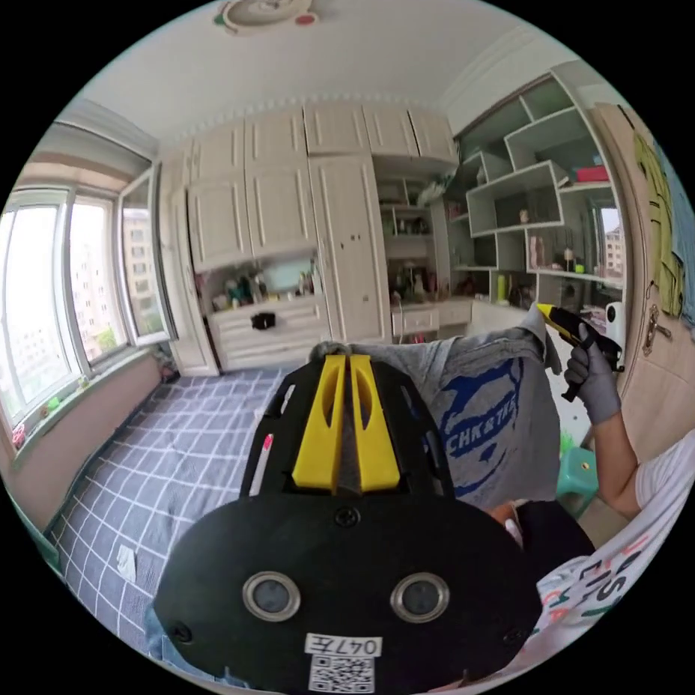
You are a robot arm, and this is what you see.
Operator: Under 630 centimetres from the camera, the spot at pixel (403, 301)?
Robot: Yes.
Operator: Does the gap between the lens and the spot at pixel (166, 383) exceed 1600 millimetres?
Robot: Yes.
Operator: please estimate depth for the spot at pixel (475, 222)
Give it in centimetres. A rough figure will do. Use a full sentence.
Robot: The range from the camera to the spot at pixel (475, 222) is 218 centimetres.
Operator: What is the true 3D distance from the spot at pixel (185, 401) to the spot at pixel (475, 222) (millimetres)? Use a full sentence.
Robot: The spot at pixel (185, 401) and the spot at pixel (475, 222) sit about 4208 millimetres from each other.
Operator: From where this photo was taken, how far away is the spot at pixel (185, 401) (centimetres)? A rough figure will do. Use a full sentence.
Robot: Looking through the camera, the spot at pixel (185, 401) is about 194 centimetres away.
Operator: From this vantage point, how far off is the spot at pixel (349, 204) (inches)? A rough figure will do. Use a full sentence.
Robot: Seen from the camera, the spot at pixel (349, 204) lies at a depth of 78 inches.
